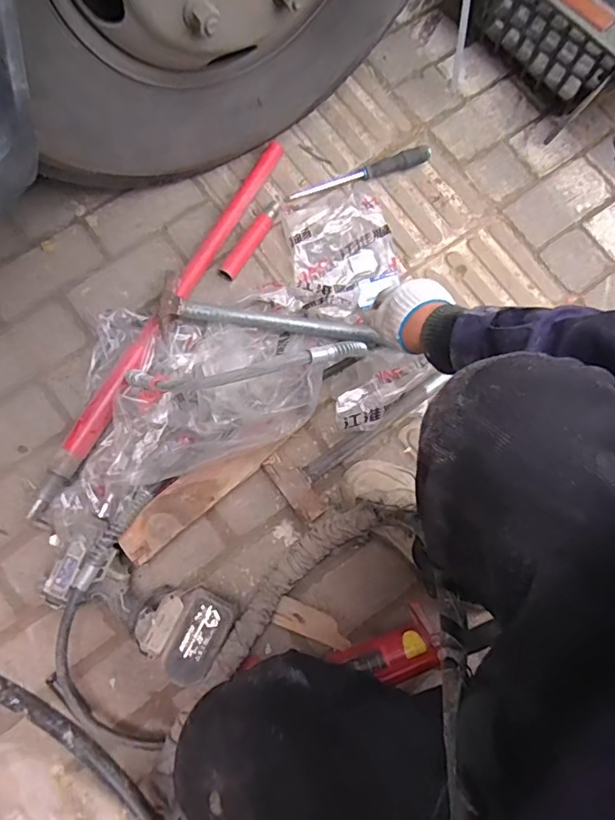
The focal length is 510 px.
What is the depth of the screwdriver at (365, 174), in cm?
87.4
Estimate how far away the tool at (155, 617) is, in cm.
71.1
